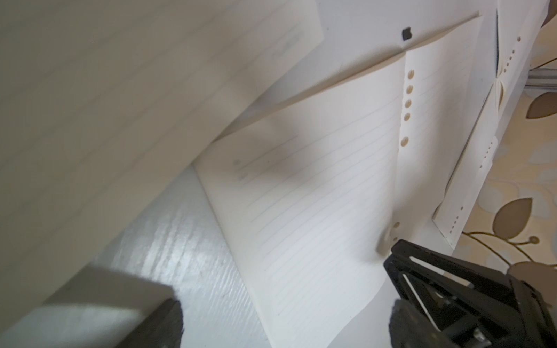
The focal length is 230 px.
How far away does the spot at (x=28, y=228) sit from the point where this was shot? A rough figure will do.
6 centimeters

What's the front-to-back distance from the spot at (x=308, y=205) to the spot at (x=463, y=300), relative to the camera? A rough figure will do.
3 centimeters

Work out how far the spot at (x=198, y=100) is from the camera's viewpoint. A rough figure will do.
8 centimeters

Guess how far the spot at (x=140, y=250) is from the lens. A rough figure will do.
8 centimeters

From the camera, how far is the spot at (x=324, y=47)? A rough figure will do.
11 centimeters

